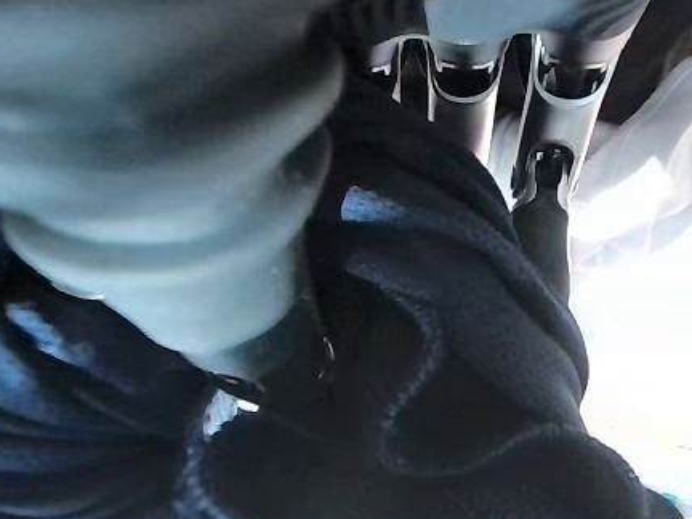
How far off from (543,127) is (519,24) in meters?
0.044

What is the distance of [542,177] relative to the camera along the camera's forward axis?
114mm

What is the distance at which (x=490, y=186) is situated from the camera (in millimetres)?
73

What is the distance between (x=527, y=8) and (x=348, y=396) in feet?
0.178

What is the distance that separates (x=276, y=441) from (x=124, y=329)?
2.6cm

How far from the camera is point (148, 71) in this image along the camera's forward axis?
4.1 cm

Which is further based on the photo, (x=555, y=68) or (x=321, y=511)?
(x=555, y=68)

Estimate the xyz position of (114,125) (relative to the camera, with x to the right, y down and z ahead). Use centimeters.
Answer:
(-1.8, -1.0, 4.3)

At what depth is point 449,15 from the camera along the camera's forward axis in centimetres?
6.6

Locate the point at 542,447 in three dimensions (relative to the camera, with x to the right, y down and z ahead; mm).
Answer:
(23, 22, 56)

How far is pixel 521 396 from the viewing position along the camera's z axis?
5.9 centimetres

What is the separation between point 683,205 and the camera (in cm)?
25.3

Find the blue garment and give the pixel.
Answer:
(430,401)

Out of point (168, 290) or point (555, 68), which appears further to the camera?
point (555, 68)

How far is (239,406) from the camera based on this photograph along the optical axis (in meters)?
0.072

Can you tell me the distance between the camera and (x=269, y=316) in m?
0.063

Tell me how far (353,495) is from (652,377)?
1.468 feet

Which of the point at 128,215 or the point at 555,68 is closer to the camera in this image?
the point at 128,215
